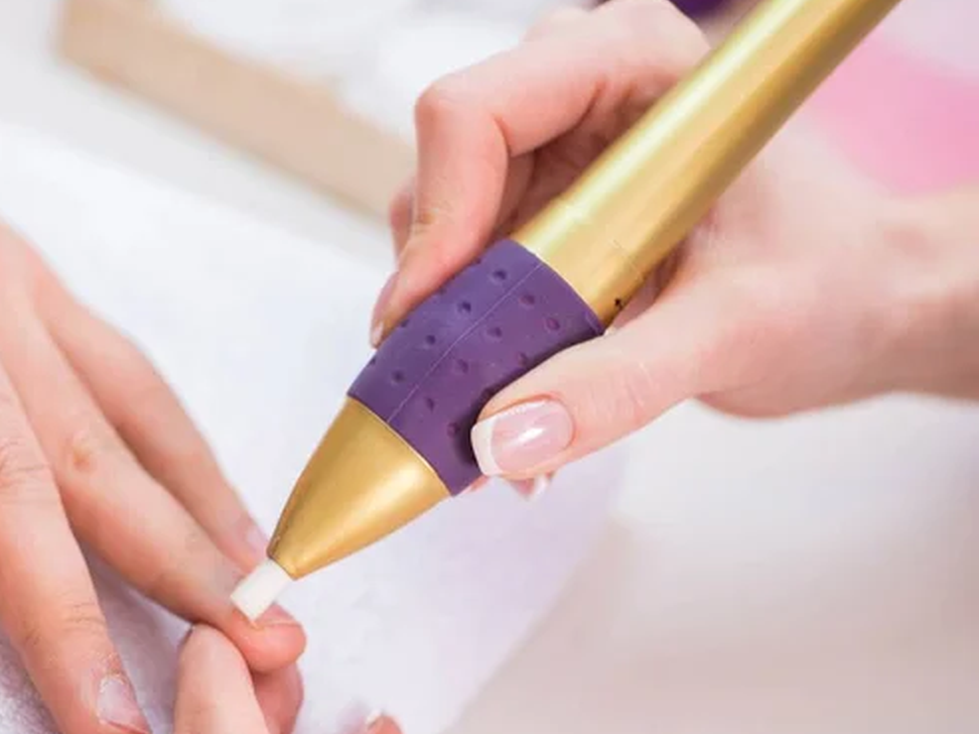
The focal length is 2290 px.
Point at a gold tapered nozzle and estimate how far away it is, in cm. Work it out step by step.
Position in the image: (352, 492)
Endpoints: (277, 564), (406, 443)
Span in the image = √((406 − 277)² + (564 − 443)²) = 177 px
Real span ≈ 2.8 cm
Distance from the camera = focal length × real span / span in the image = 2290 × 2.8 / 177 = 36.2 cm
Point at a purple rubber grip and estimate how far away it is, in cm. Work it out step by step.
Position in the image: (471, 354)
Endpoints: (396, 431), (553, 270)
Span in the image = √((553 − 396)² + (431 − 270)²) = 225 px
Real span ≈ 3.6 cm
Distance from the camera = focal length × real span / span in the image = 2290 × 3.6 / 225 = 36.6 cm
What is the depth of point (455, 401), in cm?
36.3
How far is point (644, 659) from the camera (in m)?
0.462
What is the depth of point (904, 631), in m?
0.479
